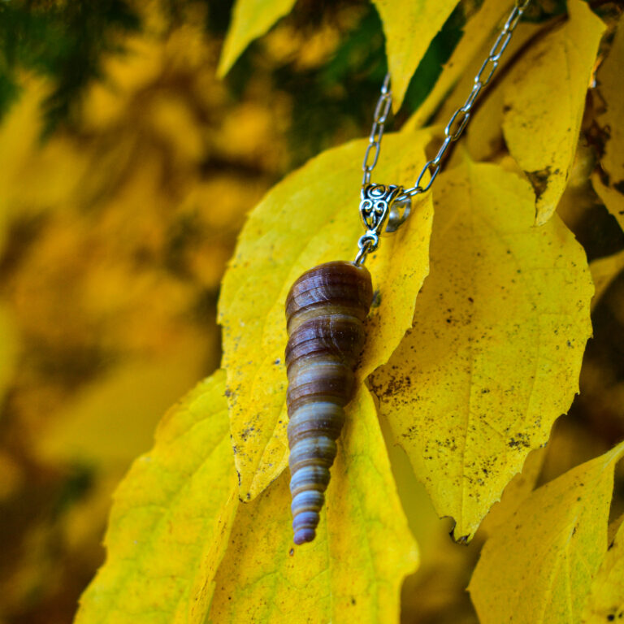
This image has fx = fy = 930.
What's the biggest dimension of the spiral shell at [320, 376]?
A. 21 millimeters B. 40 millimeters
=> B
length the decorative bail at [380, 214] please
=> 14 millimeters
